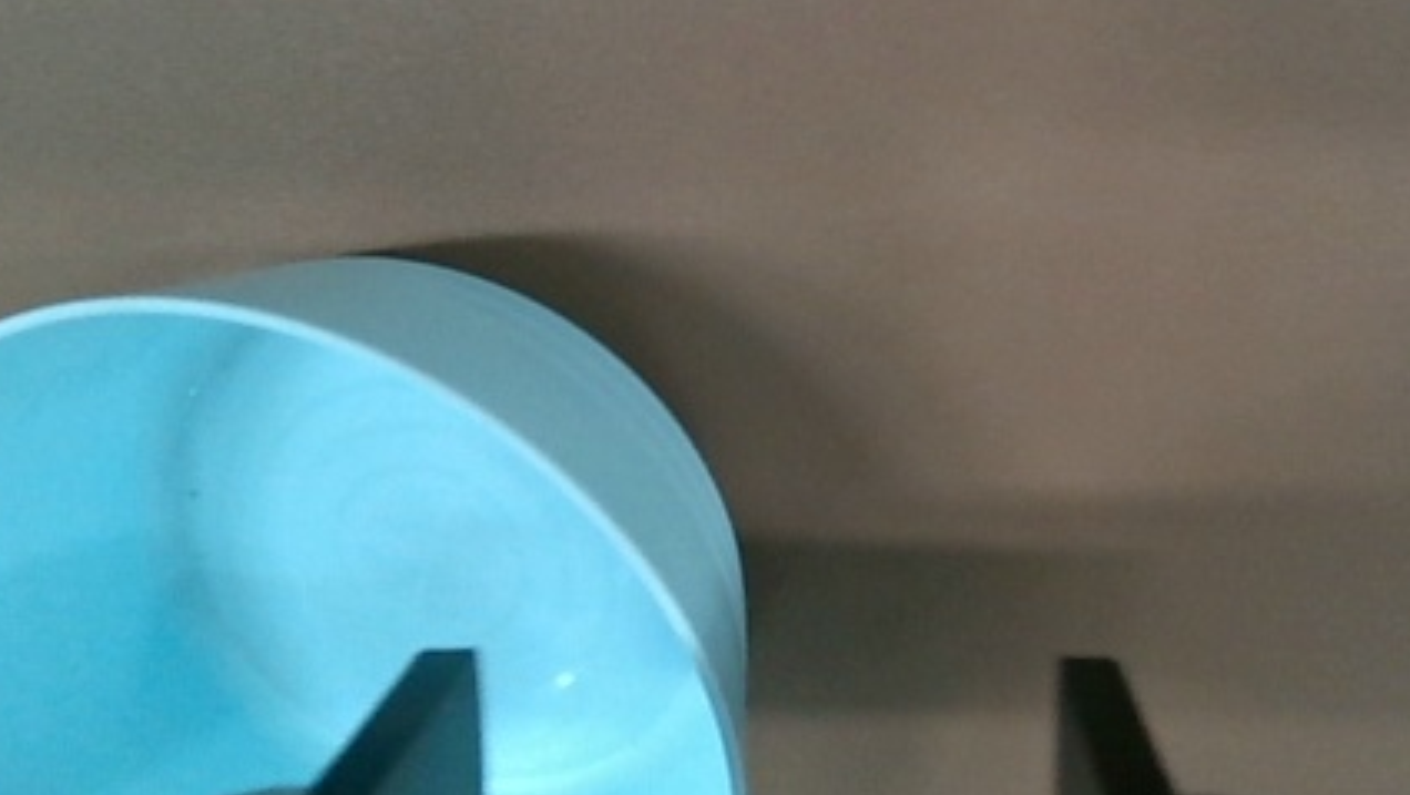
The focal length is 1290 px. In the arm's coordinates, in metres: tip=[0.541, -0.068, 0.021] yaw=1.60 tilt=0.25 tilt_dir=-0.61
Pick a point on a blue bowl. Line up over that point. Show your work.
Blue bowl: at (224, 603)
Where the gripper would land: (814, 595)
Error right in the image ≈ -0.094 m
Error up in the image ≈ -0.009 m
Image right, in the arm's axes = (cos(yaw), sin(yaw)) = (cos(1.60), sin(1.60)) = (-0.029, 1.000)
Image up, in the arm's axes = (-sin(yaw), cos(yaw)) = (-1.000, -0.029)
Move = error right × image right + error up × image up = -0.094 × (-0.029, 1.000) + (-0.009) × (-1.000, -0.029) = (0.012, -0.094) m
Target = tip + move = (0.541, -0.068) + (0.012, -0.094) = (0.553, -0.162) m
Length of the move = √(0.012² + (-0.094)²) = 0.095 m
Lined up already (within 0.02 m)? 0.095 ≥ 0.02, so no
